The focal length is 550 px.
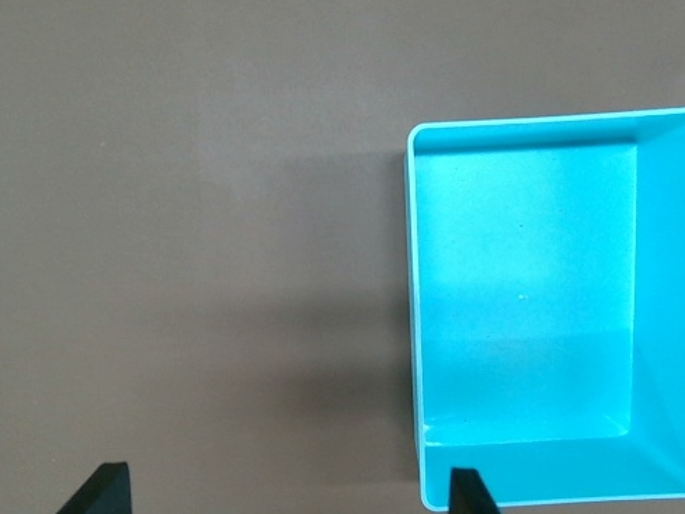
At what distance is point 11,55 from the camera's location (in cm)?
50.2

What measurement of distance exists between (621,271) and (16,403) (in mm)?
617

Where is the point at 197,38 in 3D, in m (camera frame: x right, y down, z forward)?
(-0.134, -0.200, 0.504)

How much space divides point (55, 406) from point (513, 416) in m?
0.463

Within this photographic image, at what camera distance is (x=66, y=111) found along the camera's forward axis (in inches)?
20.00

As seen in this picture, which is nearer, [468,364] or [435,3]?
[435,3]

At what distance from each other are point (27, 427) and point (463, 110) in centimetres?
53.5

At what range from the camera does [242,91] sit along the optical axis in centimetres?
50.9

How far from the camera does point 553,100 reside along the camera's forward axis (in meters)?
0.514

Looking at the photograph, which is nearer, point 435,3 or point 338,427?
point 435,3

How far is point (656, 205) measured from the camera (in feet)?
1.620

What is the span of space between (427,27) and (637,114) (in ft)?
0.653

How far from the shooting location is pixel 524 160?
0.519m

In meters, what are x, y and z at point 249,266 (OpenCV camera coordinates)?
(-0.090, 0.009, 0.524)

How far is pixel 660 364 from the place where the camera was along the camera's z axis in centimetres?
49.7

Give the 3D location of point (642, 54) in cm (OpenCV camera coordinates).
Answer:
(27.5, -18.6, 51.1)

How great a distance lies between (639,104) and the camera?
51.5 cm

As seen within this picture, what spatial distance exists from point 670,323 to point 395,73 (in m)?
0.332

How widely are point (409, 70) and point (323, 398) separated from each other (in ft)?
1.062

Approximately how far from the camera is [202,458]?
542 millimetres
